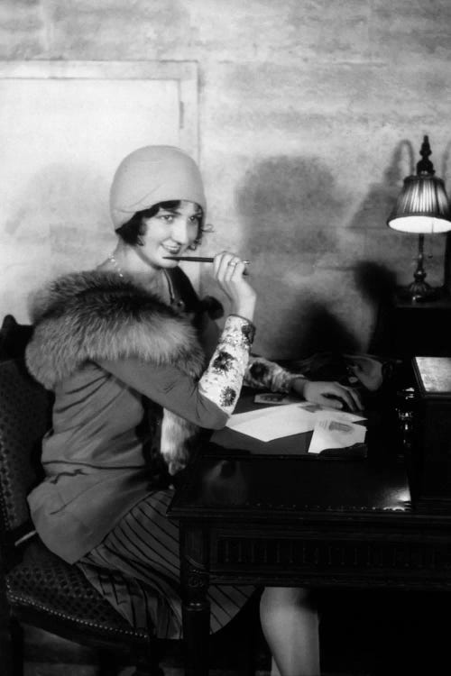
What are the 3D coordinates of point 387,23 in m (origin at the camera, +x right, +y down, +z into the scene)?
(0.70, -1.36, 2.72)

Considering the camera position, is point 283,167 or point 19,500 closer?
point 19,500

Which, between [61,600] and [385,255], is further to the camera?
[385,255]

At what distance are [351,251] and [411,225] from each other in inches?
14.5

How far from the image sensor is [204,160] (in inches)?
112

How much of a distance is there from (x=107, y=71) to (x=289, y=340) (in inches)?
57.8

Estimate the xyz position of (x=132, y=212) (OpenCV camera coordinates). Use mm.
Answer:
(-273, -369, 1839)

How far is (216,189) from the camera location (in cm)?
287

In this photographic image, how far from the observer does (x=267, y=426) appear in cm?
173

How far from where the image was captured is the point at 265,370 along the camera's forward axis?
6.98ft

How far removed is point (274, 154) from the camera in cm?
284

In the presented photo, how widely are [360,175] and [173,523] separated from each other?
6.22ft

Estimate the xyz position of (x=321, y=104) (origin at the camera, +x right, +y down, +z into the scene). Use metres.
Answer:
(0.43, -1.04, 2.78)

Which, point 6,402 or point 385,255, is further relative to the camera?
point 385,255

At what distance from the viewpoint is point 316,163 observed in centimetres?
284

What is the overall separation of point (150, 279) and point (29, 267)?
1323 mm

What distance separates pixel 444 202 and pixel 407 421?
47.9 inches

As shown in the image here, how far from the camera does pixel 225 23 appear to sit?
2.74 metres

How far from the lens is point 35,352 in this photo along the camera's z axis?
161 cm

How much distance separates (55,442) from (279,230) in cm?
162

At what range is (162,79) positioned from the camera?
2779 millimetres
